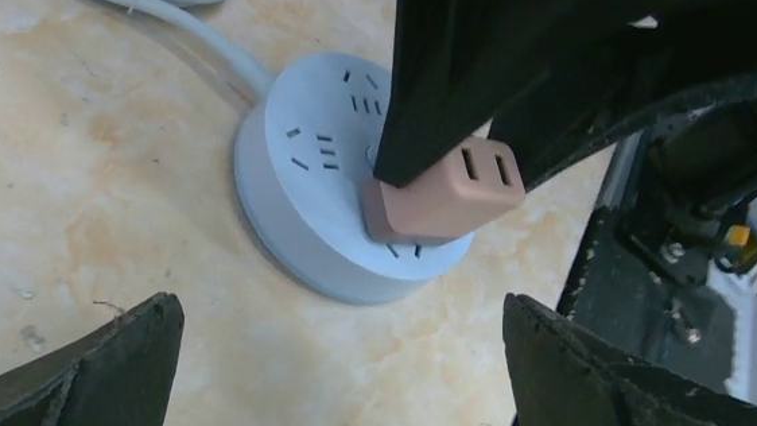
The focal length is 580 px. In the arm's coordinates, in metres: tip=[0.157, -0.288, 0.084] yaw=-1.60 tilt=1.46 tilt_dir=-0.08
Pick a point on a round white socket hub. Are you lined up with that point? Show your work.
Round white socket hub: at (307, 138)
Spot straight below the gripper: (246, 389)
Gap right in the picture ~ 0.003 m
Gap up in the picture ~ 0.088 m
Picture right, in the arm's axes = (cos(yaw), sin(yaw)) = (cos(-1.60), sin(-1.60)) = (-0.029, -1.000)
Picture up, in the arm's axes = (-sin(yaw), cos(yaw)) = (1.000, -0.029)
Move = gap right * picture right + gap up * picture up = 0.003 * (-0.029, -1.000) + 0.088 * (1.000, -0.029) = (0.088, -0.006) m
New position = tip + move = (0.157, -0.288) + (0.088, -0.006) = (0.245, -0.294) m
Distance to move = sqrt(0.088**2 + (-0.006)**2) = 0.088 m
Lined up (within 0.02 m)? 0.088 >= 0.02, so no
